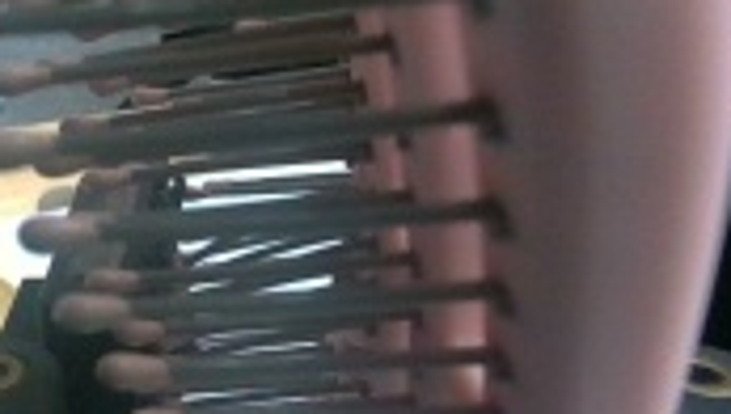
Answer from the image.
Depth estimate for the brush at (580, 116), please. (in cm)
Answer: 4.9
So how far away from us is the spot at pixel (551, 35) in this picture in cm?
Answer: 4.8
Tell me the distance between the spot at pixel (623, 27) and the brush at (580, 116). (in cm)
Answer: 0.5
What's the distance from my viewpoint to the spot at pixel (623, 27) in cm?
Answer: 4.7
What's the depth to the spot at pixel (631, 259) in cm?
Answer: 5.4
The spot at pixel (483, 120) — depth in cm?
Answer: 5.2
